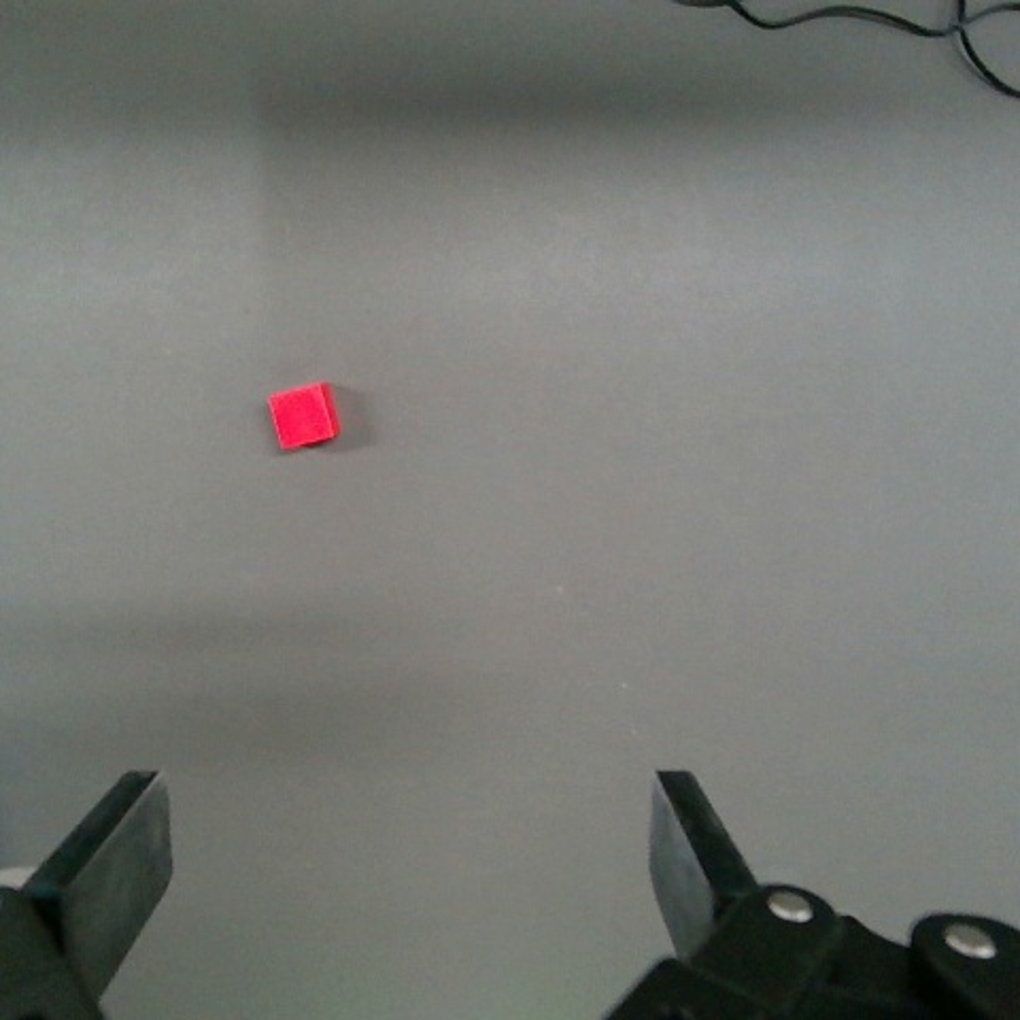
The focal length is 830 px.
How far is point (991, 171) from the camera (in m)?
0.541
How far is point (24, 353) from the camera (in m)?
0.565
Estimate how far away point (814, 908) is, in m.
0.102
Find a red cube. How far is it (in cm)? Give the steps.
Location: (304, 415)
Edge pixels: (272, 426), (337, 407)
Span in pixels = √((337 − 272)² + (426 − 407)²) = 68 px
Actual span ≈ 4.4 cm
Depth = focal length × actual span / span in pixels = 830 × 4.4 / 68 = 53.7 cm
